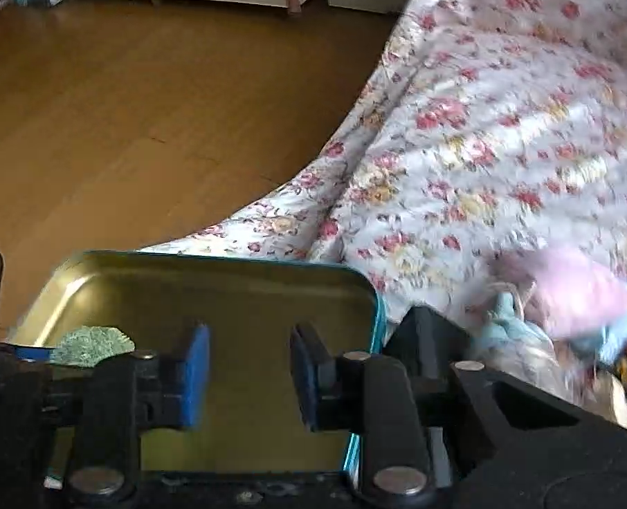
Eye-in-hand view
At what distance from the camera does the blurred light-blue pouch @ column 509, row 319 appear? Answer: 0.28 meters
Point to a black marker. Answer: no black marker in this image
